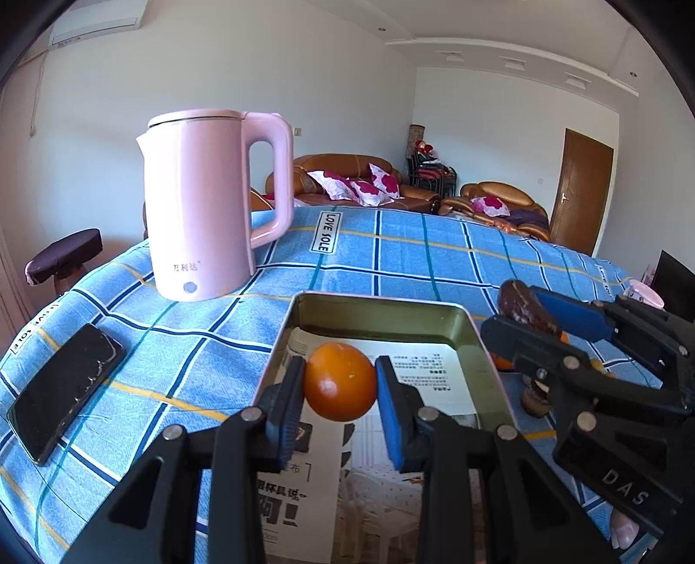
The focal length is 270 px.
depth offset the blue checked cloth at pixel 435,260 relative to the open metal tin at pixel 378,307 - 5.6 inches
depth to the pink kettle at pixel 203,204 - 9.5 inches
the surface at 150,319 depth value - 9.2 inches
